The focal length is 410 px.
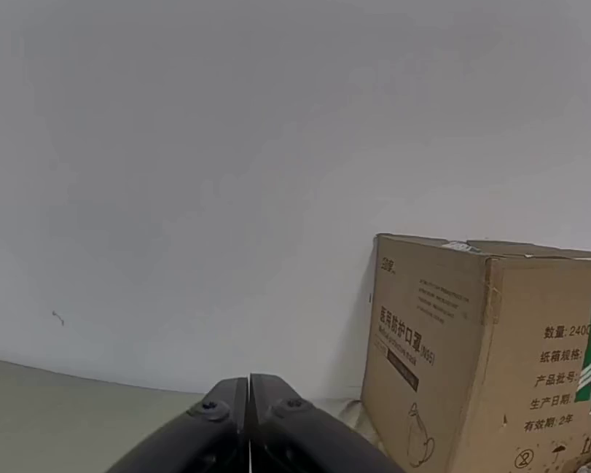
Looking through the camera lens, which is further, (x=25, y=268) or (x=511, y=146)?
(x=511, y=146)

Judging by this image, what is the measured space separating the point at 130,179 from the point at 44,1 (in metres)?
0.71

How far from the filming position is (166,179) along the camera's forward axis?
43.91 inches

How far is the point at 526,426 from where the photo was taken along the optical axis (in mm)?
601

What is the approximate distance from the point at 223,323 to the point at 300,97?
681 mm

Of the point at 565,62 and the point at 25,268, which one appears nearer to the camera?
the point at 25,268

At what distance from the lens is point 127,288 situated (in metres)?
1.12

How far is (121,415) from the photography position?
91.9cm

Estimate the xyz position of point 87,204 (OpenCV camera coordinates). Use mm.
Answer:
(-603, -86, 1097)

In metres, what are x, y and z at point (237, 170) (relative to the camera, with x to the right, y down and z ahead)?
(-0.161, -0.184, 1.132)

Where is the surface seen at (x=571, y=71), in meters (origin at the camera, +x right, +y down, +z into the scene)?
(1.011, -0.561, 1.208)

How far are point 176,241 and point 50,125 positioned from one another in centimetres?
53.4

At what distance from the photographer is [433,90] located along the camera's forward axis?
1.17 meters

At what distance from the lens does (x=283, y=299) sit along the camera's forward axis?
3.824 ft

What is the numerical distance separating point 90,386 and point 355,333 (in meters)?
0.79

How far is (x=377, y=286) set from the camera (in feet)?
3.81

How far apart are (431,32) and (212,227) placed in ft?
2.96

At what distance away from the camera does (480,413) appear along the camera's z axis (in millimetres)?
594

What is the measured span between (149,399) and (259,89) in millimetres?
928

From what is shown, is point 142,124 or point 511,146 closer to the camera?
point 142,124

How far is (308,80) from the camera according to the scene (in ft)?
3.72
